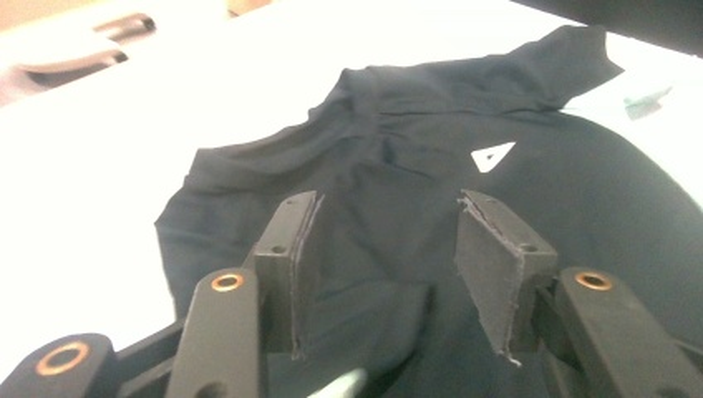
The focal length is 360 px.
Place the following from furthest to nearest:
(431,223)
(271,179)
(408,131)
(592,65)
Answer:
(592,65)
(408,131)
(271,179)
(431,223)

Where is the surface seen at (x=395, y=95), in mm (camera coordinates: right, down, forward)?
(32, -78, 271)

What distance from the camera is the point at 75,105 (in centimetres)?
34.7

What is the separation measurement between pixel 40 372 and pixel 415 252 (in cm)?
15.9

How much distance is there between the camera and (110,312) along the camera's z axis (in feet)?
0.614

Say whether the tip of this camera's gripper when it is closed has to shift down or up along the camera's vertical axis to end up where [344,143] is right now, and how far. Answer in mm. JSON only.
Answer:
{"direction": "up", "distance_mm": 46}

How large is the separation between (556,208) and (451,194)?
54 millimetres

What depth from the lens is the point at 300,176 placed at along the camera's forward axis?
22.9 cm

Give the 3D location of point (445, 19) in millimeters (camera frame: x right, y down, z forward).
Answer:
(96, -187, 371)

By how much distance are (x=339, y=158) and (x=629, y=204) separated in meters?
0.161

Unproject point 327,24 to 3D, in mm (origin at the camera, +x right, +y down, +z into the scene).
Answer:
(-27, -186, 381)

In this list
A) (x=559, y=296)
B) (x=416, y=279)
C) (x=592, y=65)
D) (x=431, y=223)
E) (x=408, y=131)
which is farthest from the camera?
(x=592, y=65)

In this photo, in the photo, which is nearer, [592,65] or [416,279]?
[416,279]

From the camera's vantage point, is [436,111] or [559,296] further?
[436,111]

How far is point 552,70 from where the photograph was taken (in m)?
0.277

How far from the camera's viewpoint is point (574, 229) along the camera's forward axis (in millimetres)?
174

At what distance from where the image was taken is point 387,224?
0.203m

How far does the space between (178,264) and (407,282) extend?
4.74 inches

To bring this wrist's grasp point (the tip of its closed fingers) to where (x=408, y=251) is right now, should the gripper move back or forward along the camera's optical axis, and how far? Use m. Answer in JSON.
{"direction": "forward", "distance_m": 0.078}

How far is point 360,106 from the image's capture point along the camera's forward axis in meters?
0.265

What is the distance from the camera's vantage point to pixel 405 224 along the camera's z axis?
0.203 m

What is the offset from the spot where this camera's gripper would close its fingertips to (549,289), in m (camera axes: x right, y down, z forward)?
(0.030, 0.011, -0.041)

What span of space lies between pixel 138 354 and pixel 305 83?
11.02 inches

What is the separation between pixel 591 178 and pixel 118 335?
255 mm

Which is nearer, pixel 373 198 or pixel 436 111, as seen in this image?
pixel 373 198

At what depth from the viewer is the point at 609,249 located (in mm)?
168

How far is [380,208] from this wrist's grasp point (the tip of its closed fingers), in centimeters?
9.7
